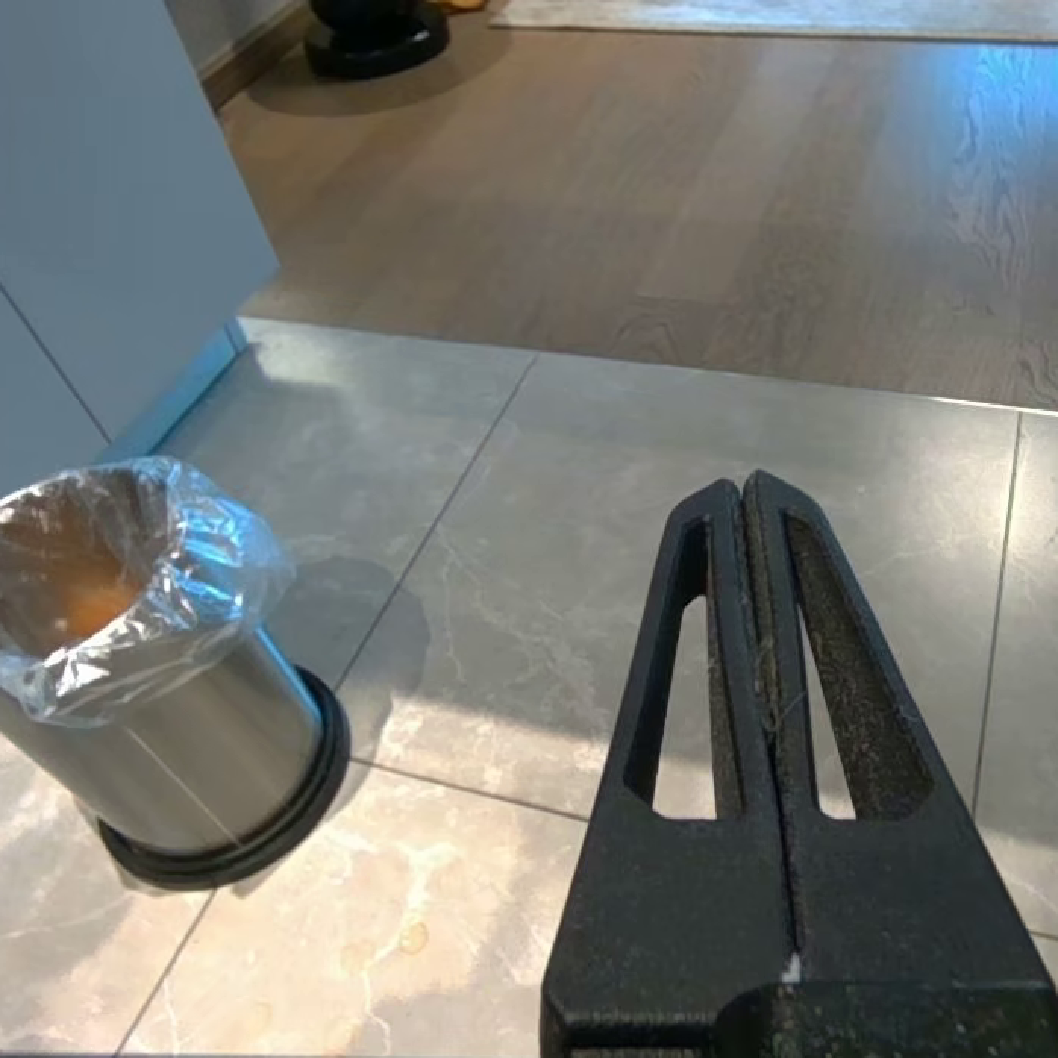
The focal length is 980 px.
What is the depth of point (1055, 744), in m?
0.817
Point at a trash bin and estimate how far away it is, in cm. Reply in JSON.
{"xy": [91, 596], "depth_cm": 77.3}
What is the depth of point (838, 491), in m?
1.005
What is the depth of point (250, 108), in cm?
177.2
